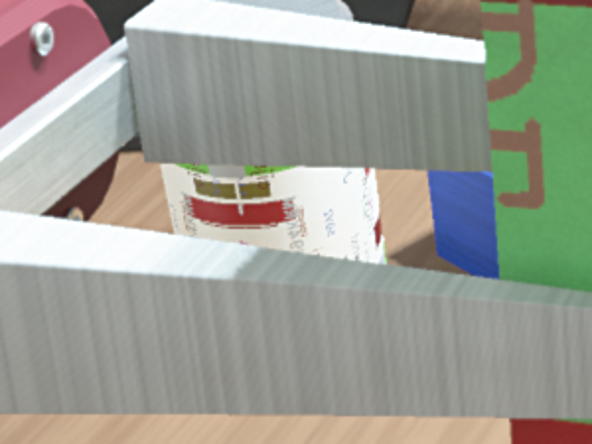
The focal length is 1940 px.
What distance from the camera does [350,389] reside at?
9.54 inches

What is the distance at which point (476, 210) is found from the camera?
685mm

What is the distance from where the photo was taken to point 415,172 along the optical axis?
77.5cm

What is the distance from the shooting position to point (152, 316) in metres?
0.246

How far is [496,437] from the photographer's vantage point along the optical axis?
629 millimetres

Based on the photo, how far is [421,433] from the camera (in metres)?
0.636

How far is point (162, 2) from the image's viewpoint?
33.2 cm

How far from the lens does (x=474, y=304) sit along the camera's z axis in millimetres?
232

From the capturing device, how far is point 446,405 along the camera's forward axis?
23.9 cm
